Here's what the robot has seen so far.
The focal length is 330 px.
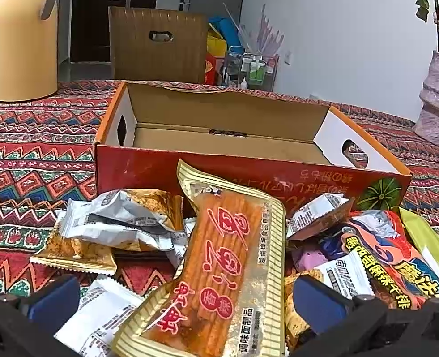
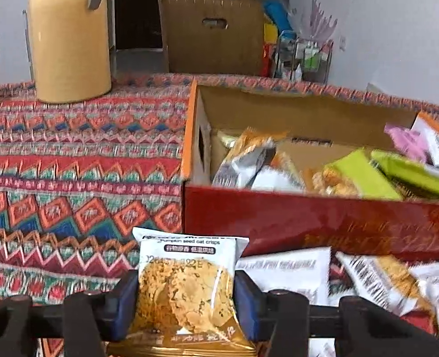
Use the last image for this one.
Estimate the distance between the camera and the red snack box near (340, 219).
22.3 centimeters

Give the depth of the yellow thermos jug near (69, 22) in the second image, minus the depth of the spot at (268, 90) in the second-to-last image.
-178.9 centimeters

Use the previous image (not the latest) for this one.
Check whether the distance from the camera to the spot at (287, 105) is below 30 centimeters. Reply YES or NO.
NO

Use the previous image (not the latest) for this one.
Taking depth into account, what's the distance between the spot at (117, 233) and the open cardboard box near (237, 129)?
32.8 centimeters

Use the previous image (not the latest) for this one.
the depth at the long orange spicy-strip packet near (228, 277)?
20.1 centimeters

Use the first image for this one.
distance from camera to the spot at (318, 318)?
11.5 centimeters

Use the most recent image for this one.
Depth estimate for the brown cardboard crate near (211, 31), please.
111.0 centimeters

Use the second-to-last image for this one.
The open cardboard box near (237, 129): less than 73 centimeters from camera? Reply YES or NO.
YES

